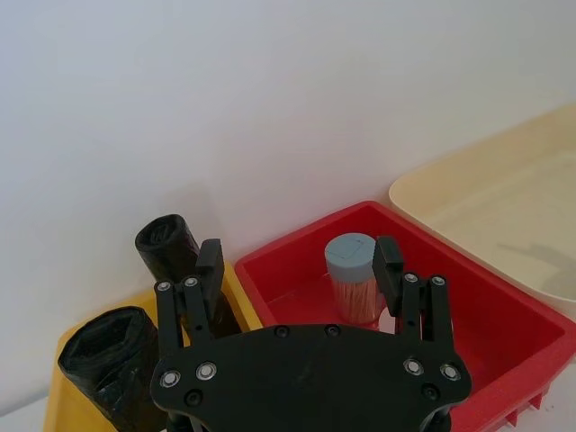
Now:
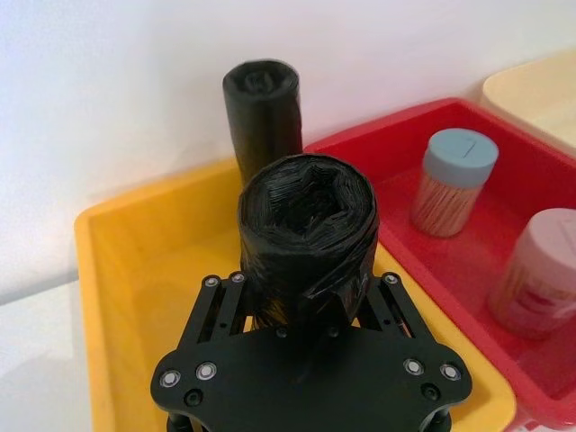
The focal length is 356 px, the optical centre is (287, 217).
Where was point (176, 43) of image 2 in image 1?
[117, 209]
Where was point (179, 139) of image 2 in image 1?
[132, 269]
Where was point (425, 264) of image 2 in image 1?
hidden
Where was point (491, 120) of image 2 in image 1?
[391, 219]
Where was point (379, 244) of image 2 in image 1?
hidden
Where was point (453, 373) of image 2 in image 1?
on the gripper
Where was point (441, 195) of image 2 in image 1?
[343, 291]
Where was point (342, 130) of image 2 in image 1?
[272, 241]
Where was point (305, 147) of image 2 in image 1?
[238, 261]
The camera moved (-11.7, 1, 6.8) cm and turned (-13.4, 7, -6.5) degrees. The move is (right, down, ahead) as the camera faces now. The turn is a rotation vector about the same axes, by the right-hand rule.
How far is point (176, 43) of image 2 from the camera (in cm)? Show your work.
In image 1: (117, 209)
Lens distortion: small
Without the rotation = (117, 209) rotated by (13.4, -7, 6.5) degrees = (59, 96)
Disparity in x = 59 - 176 = -117 px
Pixels from centre = 59 - 287 = -228 px
Depth = (focal length * move right - pixels from centre * move ahead) / disparity = (356 * (-11.7) - (-228) * 6.8) / (-117) = (-4165.2 - (-1550.4)) / (-117) = -2614.8 / (-117) = 22.3 cm
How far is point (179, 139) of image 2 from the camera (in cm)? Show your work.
In image 1: (132, 269)
Lens distortion: small
Without the rotation = (132, 269) rotated by (13.4, -7, 6.5) degrees = (77, 164)
Disparity in x = 77 - 179 = -102 px
Pixels from centre = 77 - 287 = -210 px
Depth = (focal length * move right - pixels from centre * move ahead) / disparity = (356 * (-11.7) - (-210) * 6.8) / (-102) = (-4165.2 - (-1428)) / (-102) = -2737.2 / (-102) = 26.8 cm
